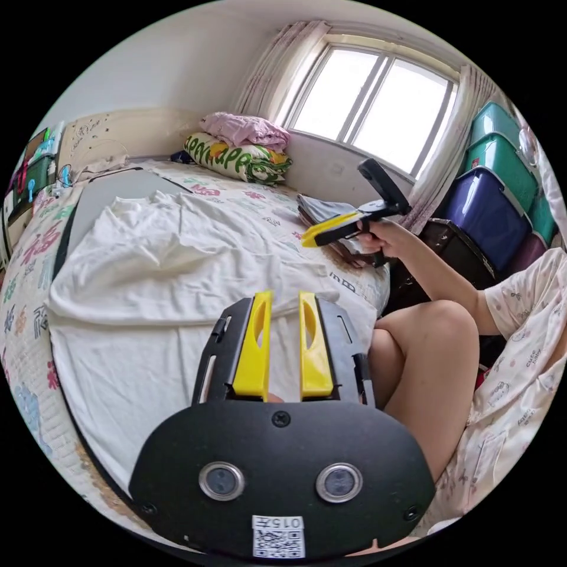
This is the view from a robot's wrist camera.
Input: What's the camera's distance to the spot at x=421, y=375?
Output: Maybe 23.3 centimetres.
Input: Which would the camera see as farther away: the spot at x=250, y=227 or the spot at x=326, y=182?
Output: The spot at x=326, y=182, I'd say.
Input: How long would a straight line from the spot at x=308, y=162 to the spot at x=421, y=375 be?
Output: My estimate is 192.3 centimetres.
